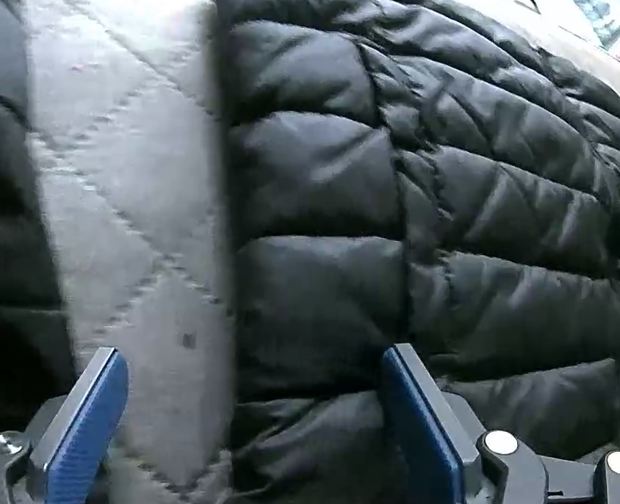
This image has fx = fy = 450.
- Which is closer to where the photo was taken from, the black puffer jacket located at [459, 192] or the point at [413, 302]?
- the point at [413, 302]
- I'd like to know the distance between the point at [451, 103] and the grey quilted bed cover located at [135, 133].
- 13.3 centimetres
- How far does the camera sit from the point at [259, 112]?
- 15.3 centimetres
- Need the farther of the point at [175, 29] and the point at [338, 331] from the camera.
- the point at [175, 29]
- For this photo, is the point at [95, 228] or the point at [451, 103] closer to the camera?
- the point at [95, 228]
